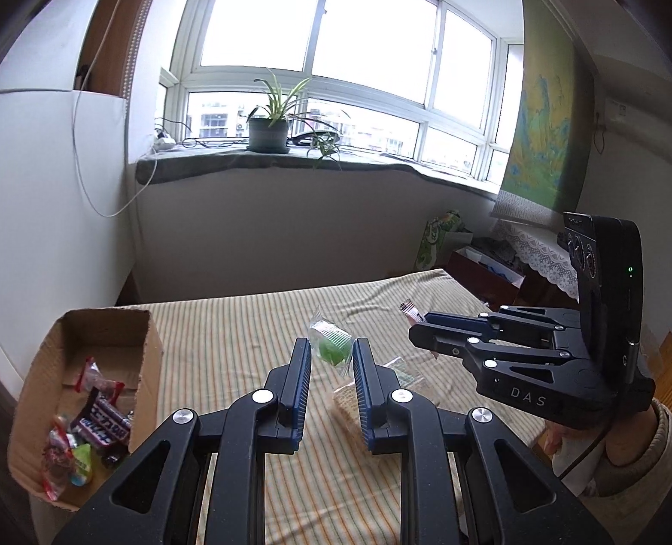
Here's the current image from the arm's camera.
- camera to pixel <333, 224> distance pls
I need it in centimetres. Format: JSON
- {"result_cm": 88.7}
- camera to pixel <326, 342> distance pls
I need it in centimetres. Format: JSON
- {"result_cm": 11.8}
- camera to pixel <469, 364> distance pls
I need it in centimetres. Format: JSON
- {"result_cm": 12.5}
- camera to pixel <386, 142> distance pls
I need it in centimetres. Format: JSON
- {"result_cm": 162.3}
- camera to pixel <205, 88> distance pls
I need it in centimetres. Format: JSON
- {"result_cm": 103.5}
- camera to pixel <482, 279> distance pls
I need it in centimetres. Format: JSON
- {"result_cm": 87.6}
